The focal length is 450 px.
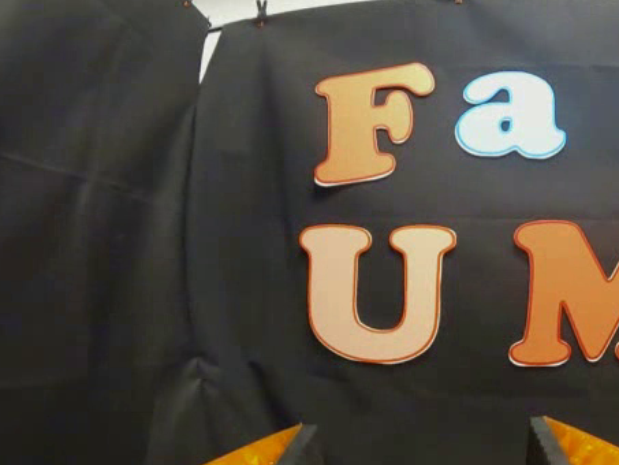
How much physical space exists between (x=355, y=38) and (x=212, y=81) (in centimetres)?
41.3

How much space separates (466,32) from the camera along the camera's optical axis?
0.921 m

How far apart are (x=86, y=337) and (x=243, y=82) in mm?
810

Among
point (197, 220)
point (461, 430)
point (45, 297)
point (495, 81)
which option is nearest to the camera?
point (45, 297)

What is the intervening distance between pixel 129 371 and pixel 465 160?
82.4 centimetres

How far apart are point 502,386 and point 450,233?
1.167 feet

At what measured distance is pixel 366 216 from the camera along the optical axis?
35.66 inches

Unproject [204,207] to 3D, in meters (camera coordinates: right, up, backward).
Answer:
(-0.257, 0.067, -1.035)

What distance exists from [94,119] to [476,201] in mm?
768

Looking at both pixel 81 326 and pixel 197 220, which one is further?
pixel 197 220

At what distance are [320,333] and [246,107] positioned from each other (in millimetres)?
661

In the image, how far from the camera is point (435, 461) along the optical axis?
2.435 ft

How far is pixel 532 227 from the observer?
2.423 ft

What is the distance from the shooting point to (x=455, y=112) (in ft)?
2.874

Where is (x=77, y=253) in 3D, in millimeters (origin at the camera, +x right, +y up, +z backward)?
(-413, -40, -690)

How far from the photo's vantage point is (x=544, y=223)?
73.1 centimetres

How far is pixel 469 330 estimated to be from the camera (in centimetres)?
76.3

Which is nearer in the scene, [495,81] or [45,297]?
[45,297]

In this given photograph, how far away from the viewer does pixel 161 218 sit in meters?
0.942

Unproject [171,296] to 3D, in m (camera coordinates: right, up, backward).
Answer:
(-0.312, -0.156, -0.932)

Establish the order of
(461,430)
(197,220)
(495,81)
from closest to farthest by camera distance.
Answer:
1. (461,430)
2. (495,81)
3. (197,220)

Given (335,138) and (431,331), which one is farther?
(335,138)

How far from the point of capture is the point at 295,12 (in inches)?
46.06
